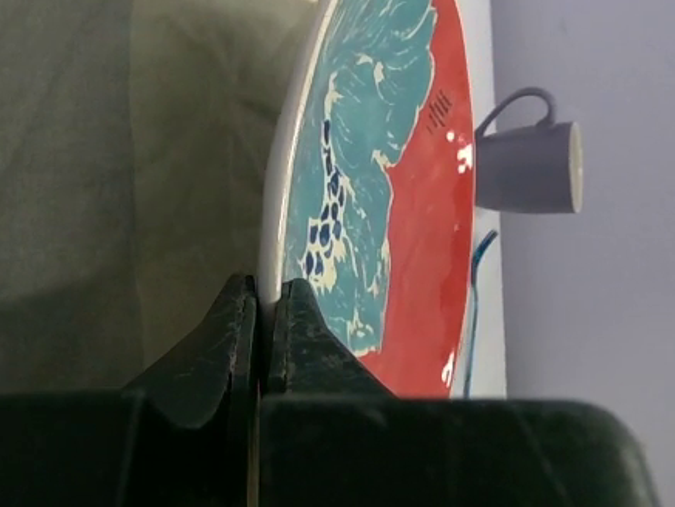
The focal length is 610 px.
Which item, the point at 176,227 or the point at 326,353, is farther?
the point at 176,227

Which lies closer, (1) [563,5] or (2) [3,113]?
(2) [3,113]

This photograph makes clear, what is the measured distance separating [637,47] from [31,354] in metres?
0.720

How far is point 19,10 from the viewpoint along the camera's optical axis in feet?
0.523

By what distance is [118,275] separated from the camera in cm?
19.8

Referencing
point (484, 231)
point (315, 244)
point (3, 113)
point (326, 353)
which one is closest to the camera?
point (326, 353)

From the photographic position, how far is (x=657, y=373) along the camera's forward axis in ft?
2.411

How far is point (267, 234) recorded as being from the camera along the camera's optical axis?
125mm

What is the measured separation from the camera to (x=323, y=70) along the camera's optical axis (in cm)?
18.5

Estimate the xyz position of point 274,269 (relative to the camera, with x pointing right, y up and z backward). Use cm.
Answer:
(-1.3, -0.3, -12.5)

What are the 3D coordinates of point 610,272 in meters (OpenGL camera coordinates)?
(0.324, -0.022, -0.739)

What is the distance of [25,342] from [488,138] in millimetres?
477

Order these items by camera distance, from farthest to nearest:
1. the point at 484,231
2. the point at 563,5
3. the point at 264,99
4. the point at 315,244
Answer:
the point at 563,5 → the point at 484,231 → the point at 264,99 → the point at 315,244

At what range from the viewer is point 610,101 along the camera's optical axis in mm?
709

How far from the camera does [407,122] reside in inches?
9.87

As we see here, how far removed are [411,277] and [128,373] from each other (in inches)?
4.88

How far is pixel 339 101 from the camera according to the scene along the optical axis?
0.202m

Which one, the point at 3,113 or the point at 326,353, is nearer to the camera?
the point at 326,353

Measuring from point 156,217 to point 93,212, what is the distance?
29 mm

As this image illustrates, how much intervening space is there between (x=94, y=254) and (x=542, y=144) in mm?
436

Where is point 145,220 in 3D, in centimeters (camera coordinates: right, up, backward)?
(-6.8, 1.2, -20.9)

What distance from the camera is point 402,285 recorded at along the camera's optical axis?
0.258 metres

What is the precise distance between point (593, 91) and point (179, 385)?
74.0 centimetres
